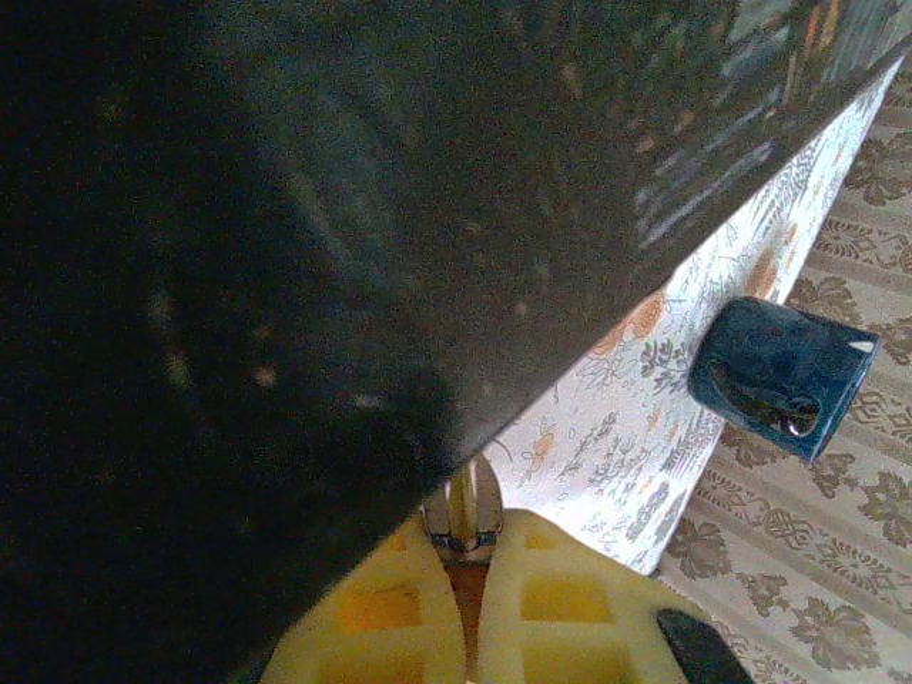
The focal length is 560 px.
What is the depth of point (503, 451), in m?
0.225
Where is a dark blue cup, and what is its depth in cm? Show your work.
Position in the image: (777, 369)
Edge pixels: (747, 429), (807, 313)
Size in the image = sqrt((807 - 747)^2 + (429 - 313)^2) = 131 px
Actual size: about 8.2 cm
Depth = focal length * actual size / size in the image = 560 * 8.2 / 131 = 35.1 cm
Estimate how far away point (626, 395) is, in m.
0.303
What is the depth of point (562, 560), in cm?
7.4
